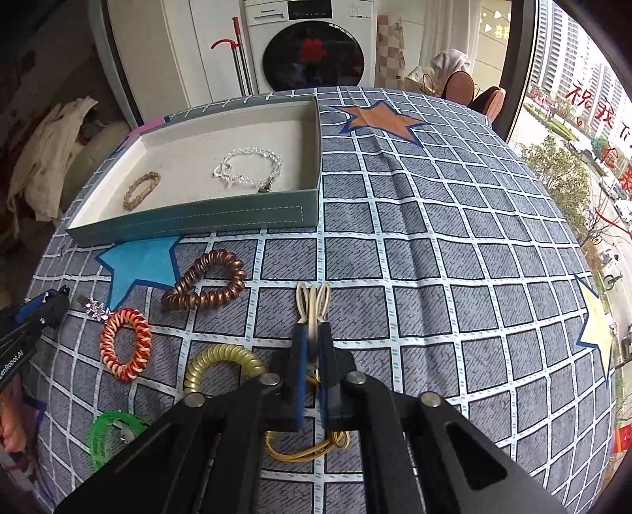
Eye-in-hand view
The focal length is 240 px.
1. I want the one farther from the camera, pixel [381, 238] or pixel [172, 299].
Pixel [381, 238].
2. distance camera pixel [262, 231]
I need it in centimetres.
18.2 cm.
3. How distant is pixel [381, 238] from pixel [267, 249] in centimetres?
8.3 cm.
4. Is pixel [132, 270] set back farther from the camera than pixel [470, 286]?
Yep.
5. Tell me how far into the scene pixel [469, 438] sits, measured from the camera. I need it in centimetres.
4.5 cm.
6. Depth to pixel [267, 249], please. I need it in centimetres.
17.3 cm.
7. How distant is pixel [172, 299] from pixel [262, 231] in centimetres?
8.4 cm.
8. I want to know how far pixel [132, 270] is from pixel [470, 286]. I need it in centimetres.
27.1 cm.
